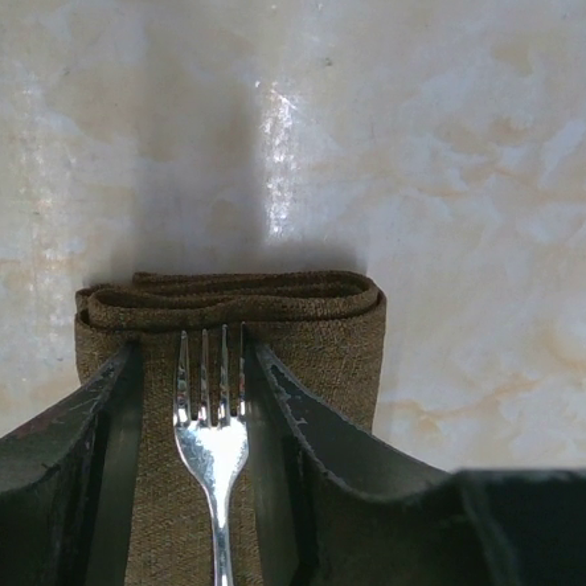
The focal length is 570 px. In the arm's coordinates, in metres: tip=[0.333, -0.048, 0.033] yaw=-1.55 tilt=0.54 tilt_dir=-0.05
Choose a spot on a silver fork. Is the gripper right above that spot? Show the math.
Silver fork: pixel (210, 443)
Going straight down, the gripper lands at: (193, 347)
Offset right in the image ≈ 0.004 m
Offset up in the image ≈ -0.027 m
Image right, in the arm's axes = (cos(yaw), sin(yaw)) = (cos(-1.55), sin(-1.55)) = (0.021, -1.000)
Image up, in the arm's axes = (-sin(yaw), cos(yaw)) = (1.000, 0.021)
Move = offset right × image right + offset up × image up = 0.004 × (0.021, -1.000) + (-0.027) × (1.000, 0.021) = (-0.027, -0.005) m
New position = tip + move = (0.333, -0.048) + (-0.027, -0.005) = (0.306, -0.053) m
Length of the move = √((-0.027)² + (-0.005)²) = 0.027 m
Lined up (within 0.02 m)? 0.027 ≥ 0.02, so no
